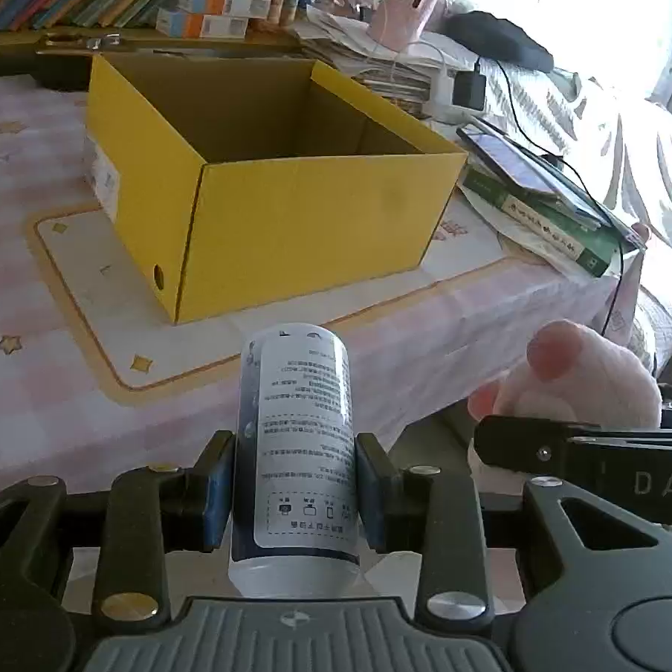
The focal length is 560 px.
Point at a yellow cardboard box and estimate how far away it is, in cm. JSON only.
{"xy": [247, 180], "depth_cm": 30.8}
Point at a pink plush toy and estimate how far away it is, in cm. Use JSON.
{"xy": [574, 375], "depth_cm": 17.1}
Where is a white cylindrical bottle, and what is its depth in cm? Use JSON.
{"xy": [294, 539], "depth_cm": 11.5}
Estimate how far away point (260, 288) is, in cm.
38.0
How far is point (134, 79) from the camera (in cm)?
43.2
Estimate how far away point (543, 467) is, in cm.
15.5
